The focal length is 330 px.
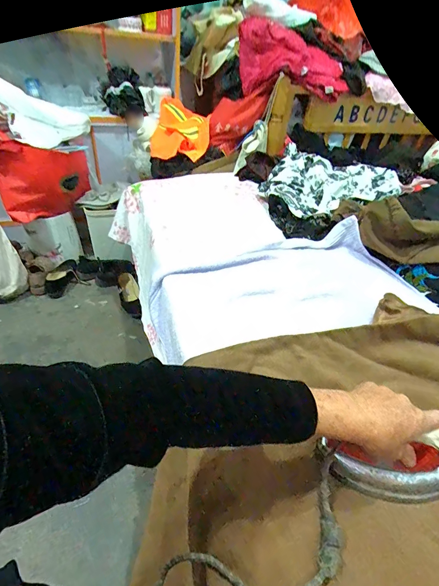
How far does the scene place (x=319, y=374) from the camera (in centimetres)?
54.4

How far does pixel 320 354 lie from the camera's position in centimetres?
56.5

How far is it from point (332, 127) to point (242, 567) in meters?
1.411

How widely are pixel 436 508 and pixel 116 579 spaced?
0.676 meters

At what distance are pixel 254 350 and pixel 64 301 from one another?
110.7 centimetres

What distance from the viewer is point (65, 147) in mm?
1217

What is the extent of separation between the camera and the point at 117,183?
4.673ft

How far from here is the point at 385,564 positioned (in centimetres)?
35.9

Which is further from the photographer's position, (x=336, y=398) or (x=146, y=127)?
(x=146, y=127)

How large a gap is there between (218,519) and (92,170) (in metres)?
1.418

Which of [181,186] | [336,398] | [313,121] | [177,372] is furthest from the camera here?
[313,121]

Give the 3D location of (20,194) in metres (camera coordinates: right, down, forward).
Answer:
(-0.824, -0.406, 1.360)

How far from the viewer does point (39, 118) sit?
113.7 centimetres

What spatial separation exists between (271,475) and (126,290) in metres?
1.135

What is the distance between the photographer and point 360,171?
1.119 m

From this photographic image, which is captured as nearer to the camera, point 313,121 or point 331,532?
point 331,532

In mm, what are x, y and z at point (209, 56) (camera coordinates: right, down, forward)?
(-44, -1031, 1429)

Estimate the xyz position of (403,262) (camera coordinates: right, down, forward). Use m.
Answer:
(0.433, -0.071, 0.771)

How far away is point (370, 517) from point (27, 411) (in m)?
0.402

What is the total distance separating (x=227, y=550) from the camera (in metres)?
0.363

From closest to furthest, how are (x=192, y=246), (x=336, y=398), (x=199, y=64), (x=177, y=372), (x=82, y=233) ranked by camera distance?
(x=177, y=372) → (x=336, y=398) → (x=192, y=246) → (x=199, y=64) → (x=82, y=233)

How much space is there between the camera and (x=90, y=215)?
1465 mm
